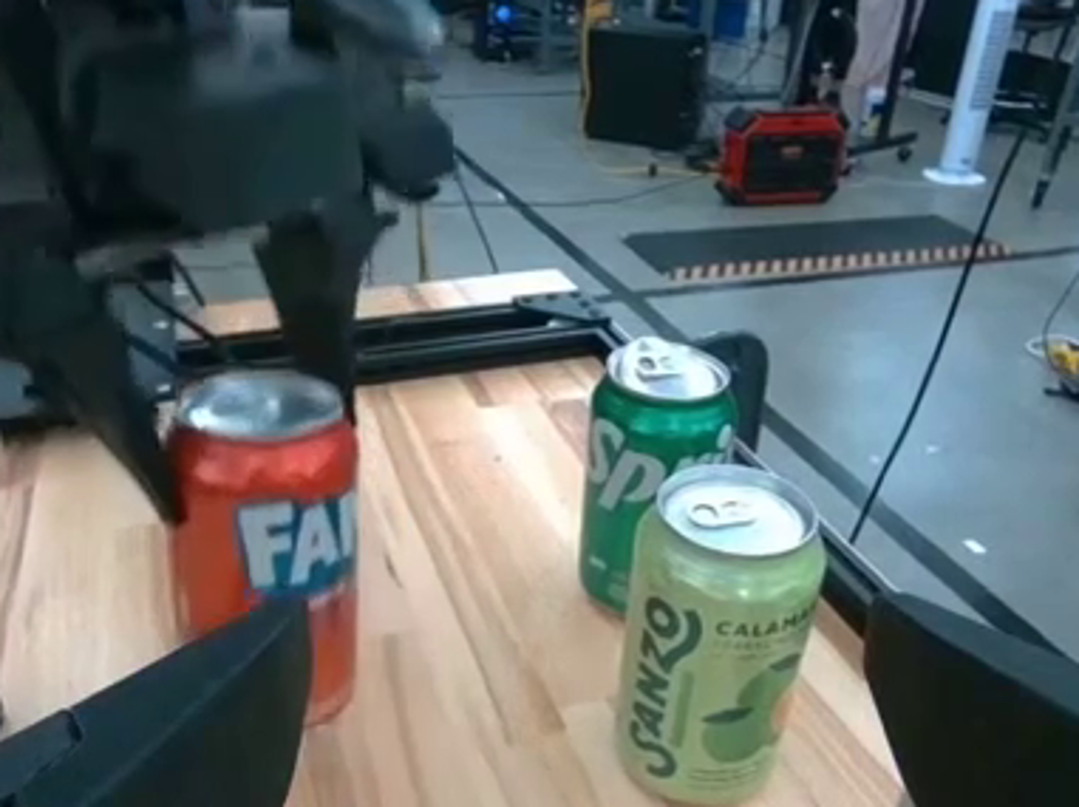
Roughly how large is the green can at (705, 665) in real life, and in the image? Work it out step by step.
True span ≈ 12.9 cm
Endpoints: (676, 800), (749, 468)
Apparent span = √((749 - 676)² + (800 - 468)²) = 340 px
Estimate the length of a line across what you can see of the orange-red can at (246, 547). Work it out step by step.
True span ≈ 6.0 cm
Endpoints: (171, 547), (355, 547)
Apparent span = 355 - 171 = 184 px
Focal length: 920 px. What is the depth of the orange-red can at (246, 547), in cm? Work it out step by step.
Distance from the camera = focal length · true span / apparent span = 920 · 6.0 / 184 = 30.0 cm
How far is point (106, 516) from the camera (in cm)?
51.2
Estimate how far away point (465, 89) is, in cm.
519.8
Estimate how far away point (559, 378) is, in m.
0.667
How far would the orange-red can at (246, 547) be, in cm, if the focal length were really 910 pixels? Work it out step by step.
Distance from the camera = focal length · true span / apparent span = 910 · 6.0 / 184 = 29.7 cm
